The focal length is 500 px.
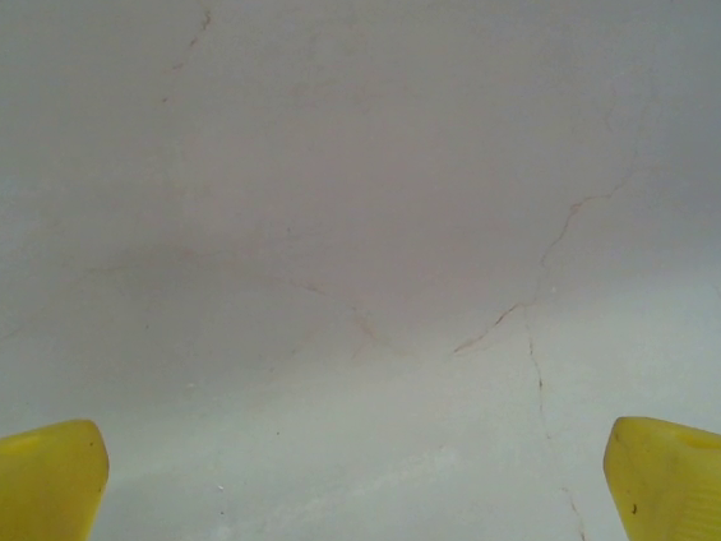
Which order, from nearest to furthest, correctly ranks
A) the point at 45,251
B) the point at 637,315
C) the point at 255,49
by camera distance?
the point at 45,251, the point at 255,49, the point at 637,315

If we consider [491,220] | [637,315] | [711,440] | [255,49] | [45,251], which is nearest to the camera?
[711,440]

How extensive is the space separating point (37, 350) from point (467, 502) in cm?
16.2

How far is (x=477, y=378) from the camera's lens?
200 mm

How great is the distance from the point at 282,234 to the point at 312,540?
108mm

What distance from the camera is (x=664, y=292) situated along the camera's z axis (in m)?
0.235

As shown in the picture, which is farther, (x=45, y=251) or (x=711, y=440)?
(x=45, y=251)

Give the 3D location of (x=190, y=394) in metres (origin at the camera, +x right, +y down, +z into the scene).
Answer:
(-0.055, 0.040, 0.161)

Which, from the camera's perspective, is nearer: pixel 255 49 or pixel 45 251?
pixel 45 251

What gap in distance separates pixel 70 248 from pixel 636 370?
233 mm

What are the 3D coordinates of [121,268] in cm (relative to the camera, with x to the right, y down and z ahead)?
(-7.4, -0.1, 15.3)

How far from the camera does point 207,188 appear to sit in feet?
0.531

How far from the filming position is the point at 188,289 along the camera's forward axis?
0.161m

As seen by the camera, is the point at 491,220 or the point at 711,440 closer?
the point at 711,440

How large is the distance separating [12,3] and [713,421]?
1.082 ft

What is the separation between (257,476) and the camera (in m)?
0.169

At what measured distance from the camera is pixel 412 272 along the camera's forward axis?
189 mm

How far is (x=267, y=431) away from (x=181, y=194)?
8.4cm

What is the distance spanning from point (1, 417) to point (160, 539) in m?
0.061

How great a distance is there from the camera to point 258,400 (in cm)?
16.9

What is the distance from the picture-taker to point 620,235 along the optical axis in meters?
0.225

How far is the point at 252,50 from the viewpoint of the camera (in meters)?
0.166

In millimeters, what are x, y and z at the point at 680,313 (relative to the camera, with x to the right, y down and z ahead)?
(150, 20, 238)
